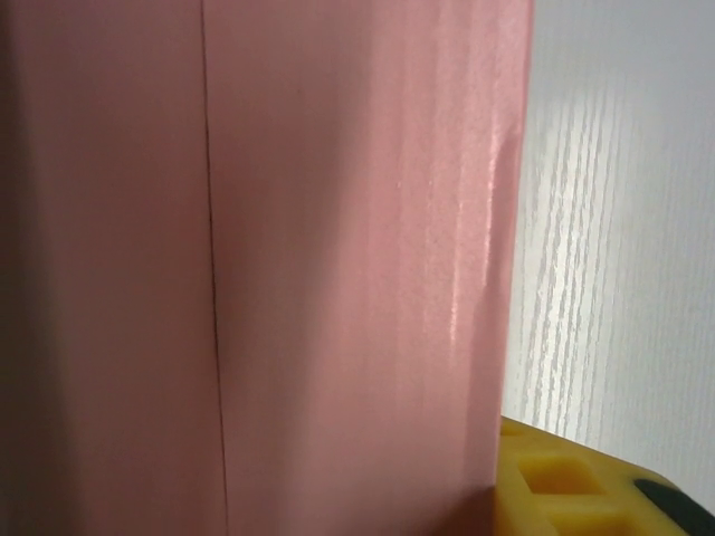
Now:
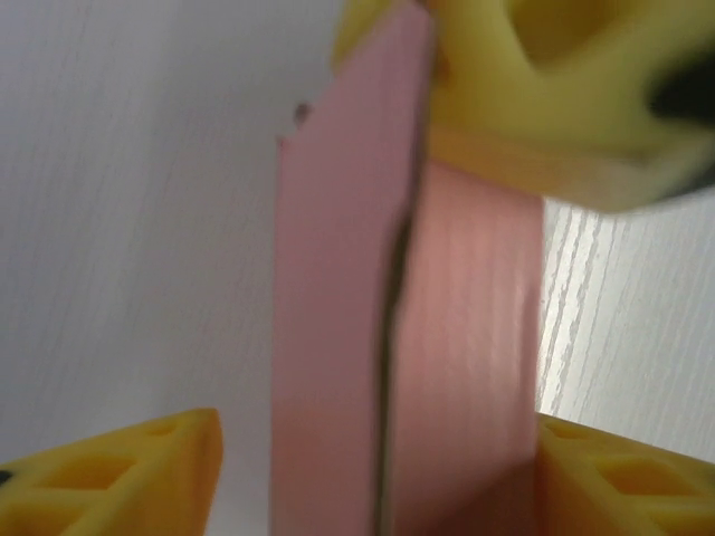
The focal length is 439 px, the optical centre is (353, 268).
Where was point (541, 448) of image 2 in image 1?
on the gripper
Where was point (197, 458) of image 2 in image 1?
on the gripper
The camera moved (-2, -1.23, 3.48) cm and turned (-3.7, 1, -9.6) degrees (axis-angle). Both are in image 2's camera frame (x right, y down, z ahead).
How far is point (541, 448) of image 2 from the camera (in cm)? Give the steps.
In image 1: it moves with the camera, so can't triangulate
Depth by eye ≈ 7.6 cm
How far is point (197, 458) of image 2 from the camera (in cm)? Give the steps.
In image 1: it moves with the camera, so can't triangulate
Depth by eye ≈ 8.5 cm
